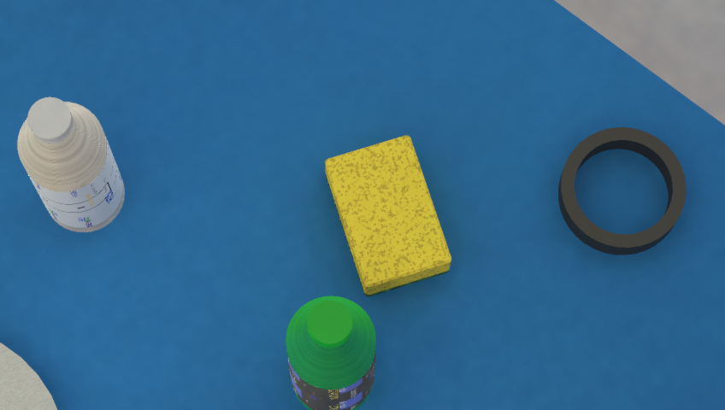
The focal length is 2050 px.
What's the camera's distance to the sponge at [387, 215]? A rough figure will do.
1.6 metres
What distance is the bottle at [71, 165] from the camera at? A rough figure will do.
1.5 metres
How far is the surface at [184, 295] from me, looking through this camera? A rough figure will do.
1.6 metres
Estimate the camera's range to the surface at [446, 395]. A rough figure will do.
1.6 metres
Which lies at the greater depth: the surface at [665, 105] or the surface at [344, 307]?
the surface at [665, 105]
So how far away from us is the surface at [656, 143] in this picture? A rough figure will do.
1.6 metres
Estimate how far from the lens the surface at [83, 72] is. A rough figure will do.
1.6 metres
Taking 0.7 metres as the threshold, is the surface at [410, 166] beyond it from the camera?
yes
